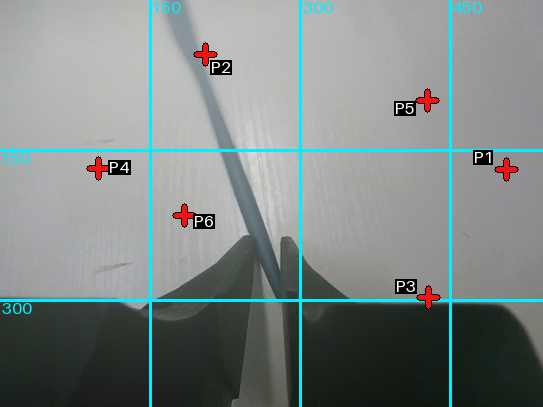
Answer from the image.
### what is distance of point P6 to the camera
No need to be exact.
about 15 centimeters

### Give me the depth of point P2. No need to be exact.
about 17 centimeters

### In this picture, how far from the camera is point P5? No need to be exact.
about 16 centimeters

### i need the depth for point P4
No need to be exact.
about 16 centimeters

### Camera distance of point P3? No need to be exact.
about 14 centimeters

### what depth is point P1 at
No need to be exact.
about 15 centimeters

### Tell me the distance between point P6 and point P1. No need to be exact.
about 15 centimeters

